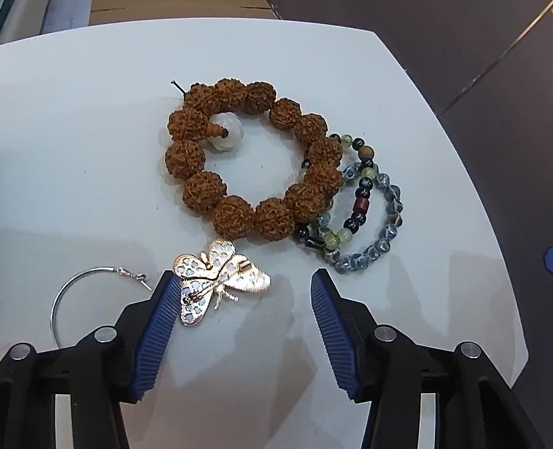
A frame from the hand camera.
What distance is the gold butterfly pendant at pixel (x=219, y=281) from the camera at?
Answer:
12.9 cm
The surface at (x=459, y=98) and the white bench at pixel (x=70, y=159): which of them is farther from the lens?
Answer:
the surface at (x=459, y=98)
How far away from the viewer does the surface at (x=36, y=386) sit?
Answer:
5.1 cm
What's the distance from my viewpoint to the surface at (x=439, y=85)?
Answer:
54.5 cm
The surface at (x=309, y=90): how much farther than the surface at (x=79, y=231)?
Answer:
8.2 cm
How far apart, point to point, are the white bench at pixel (x=70, y=159) and the gold butterfly pendant at pixel (x=219, y=281)?
Answer:
9.4 cm
